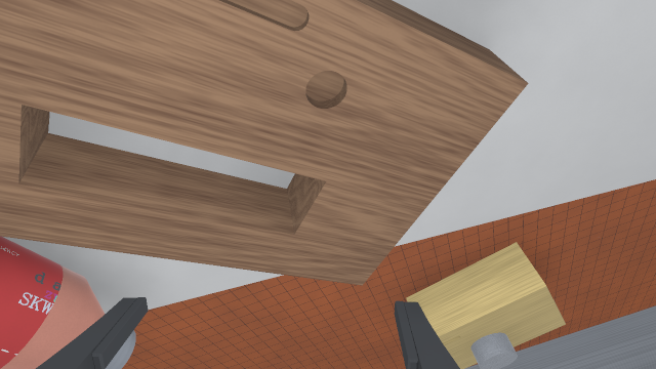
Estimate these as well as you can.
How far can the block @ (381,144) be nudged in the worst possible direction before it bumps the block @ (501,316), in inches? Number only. 3.8
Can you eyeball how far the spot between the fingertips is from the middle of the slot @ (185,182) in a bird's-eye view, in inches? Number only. 1.3
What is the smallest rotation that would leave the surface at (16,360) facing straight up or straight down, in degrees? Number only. 20
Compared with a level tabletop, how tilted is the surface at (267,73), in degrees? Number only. 0
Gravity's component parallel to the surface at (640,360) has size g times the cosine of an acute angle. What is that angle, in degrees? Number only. 0
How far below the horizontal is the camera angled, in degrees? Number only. 47
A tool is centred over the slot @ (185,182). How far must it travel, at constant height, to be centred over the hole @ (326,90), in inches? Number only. 2.8
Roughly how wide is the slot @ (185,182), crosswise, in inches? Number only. 1.5
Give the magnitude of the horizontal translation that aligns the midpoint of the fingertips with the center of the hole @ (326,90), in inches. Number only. 1.5
